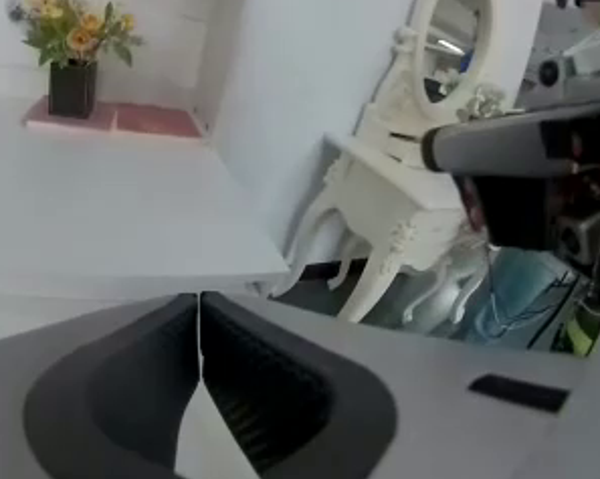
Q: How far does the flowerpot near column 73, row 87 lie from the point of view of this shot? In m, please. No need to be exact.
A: Roughly 0.44 m
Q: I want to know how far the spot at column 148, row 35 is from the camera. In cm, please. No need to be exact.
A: Roughly 57 cm
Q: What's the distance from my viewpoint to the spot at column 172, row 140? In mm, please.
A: Roughly 581 mm
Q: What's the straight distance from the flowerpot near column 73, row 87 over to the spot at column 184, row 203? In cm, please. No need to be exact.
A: Roughly 36 cm
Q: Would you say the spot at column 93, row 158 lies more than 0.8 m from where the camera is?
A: No
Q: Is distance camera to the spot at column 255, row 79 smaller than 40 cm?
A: No
